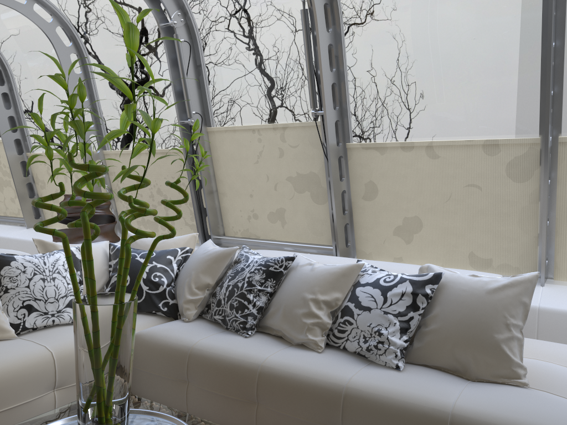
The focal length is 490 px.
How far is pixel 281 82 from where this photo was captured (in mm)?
4293

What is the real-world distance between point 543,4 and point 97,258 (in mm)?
3357

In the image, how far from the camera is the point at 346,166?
4.18 metres

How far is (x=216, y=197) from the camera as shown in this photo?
5006 millimetres

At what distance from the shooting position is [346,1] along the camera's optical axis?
3772mm

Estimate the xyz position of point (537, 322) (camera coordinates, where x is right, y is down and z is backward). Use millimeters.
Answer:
(1638, 708, -3162)

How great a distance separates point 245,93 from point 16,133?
3661mm

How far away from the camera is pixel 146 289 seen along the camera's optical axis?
3195 millimetres

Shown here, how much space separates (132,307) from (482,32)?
300 centimetres

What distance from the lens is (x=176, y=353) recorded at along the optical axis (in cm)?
269

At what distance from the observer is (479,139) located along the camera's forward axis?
359 cm

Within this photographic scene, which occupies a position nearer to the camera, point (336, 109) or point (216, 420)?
point (216, 420)

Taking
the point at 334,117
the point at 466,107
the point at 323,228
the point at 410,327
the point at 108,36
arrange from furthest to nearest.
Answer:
the point at 108,36
the point at 323,228
the point at 334,117
the point at 466,107
the point at 410,327

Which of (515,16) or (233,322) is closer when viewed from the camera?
(233,322)

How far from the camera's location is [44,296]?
2803 millimetres

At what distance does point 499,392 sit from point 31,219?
632cm

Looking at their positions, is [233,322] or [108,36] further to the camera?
[108,36]

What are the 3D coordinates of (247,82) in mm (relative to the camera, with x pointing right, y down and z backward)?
(-331, -1183, -4475)

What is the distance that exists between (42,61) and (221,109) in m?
2.66

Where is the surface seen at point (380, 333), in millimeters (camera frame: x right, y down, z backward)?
(474, 592, -2393)

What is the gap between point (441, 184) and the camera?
3768 millimetres

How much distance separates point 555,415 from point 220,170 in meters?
3.62

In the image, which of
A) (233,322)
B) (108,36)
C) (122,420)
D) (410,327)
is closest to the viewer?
(122,420)
